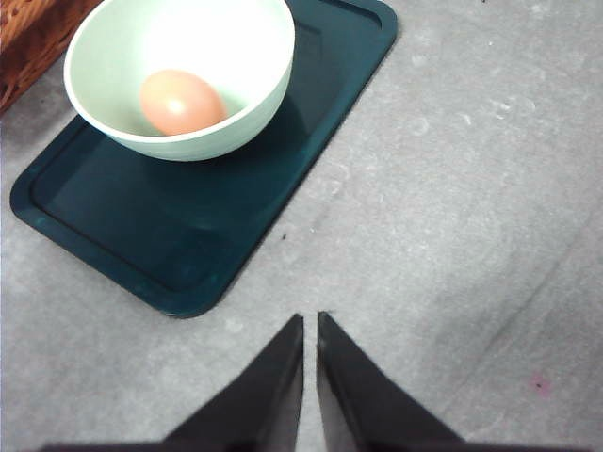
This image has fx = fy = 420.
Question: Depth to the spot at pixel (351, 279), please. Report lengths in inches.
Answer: 9.7 in

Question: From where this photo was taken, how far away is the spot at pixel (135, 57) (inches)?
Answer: 11.0 in

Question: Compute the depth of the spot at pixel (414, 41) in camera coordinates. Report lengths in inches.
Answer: 12.3 in

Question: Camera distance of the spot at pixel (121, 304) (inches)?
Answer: 9.8 in

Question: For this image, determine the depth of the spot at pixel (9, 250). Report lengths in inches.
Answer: 10.6 in

